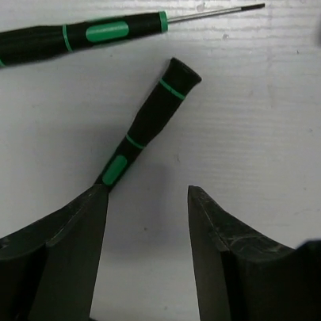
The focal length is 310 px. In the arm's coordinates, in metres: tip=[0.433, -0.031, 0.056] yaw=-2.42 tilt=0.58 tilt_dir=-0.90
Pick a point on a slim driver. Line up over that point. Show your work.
Slim driver: at (68, 35)
Spot straight below the gripper: (146, 166)
Offset right in the image ≈ -0.037 m
Offset up in the image ≈ 0.073 m
Image right, in the arm's axes = (cos(yaw), sin(yaw)) = (cos(-2.42), sin(-2.42)) = (-0.751, -0.661)
Image up, in the arm's axes = (-sin(yaw), cos(yaw)) = (0.661, -0.751)
Move = offset right * image right + offset up * image up = -0.037 * (-0.751, -0.661) + 0.073 * (0.661, -0.751) = (0.076, -0.030) m
Target = tip + move = (0.433, -0.031) + (0.076, -0.030) = (0.509, -0.061) m
Length of the move = sqrt(0.076^2 + (-0.030)^2) = 0.082 m
Lined up already (within 0.02 m)? 0.082 >= 0.02, so no
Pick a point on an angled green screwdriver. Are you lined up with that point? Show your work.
Angled green screwdriver: at (147, 116)
Spot straight below the gripper: (146, 166)
Offset right in the image ≈ 0.001 m
Offset up in the image ≈ 0.033 m
Image right, in the arm's axes = (cos(yaw), sin(yaw)) = (cos(-2.42), sin(-2.42)) = (-0.751, -0.661)
Image up, in the arm's axes = (-sin(yaw), cos(yaw)) = (0.661, -0.751)
Move = offset right * image right + offset up * image up = 0.001 * (-0.751, -0.661) + 0.033 * (0.661, -0.751) = (0.021, -0.025) m
Target = tip + move = (0.433, -0.031) + (0.021, -0.025) = (0.454, -0.056) m
Length of the move = sqrt(0.021^2 + (-0.025)^2) = 0.033 m
Lined up (within 0.02 m)? 0.033 >= 0.02, so no
